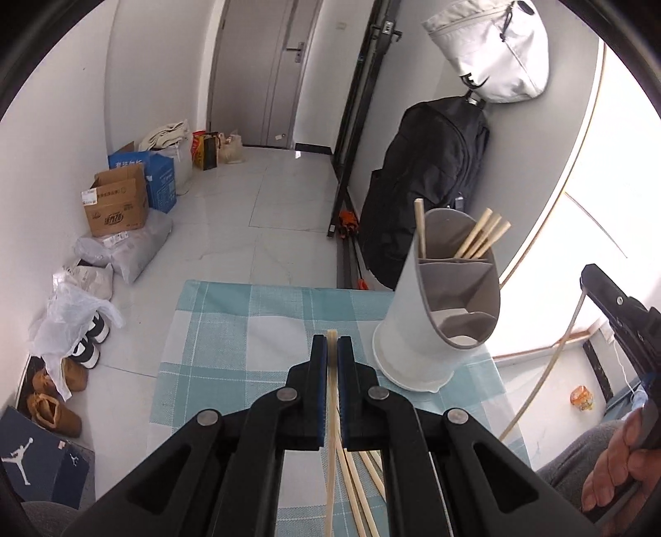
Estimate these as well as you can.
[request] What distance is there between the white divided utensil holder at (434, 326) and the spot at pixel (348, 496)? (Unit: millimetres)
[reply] 176 mm
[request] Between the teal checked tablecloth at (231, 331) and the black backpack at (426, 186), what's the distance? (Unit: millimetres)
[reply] 403 mm
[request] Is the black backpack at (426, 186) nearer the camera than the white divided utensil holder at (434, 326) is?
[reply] no
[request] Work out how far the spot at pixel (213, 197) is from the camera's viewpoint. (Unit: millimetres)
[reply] 1281 mm
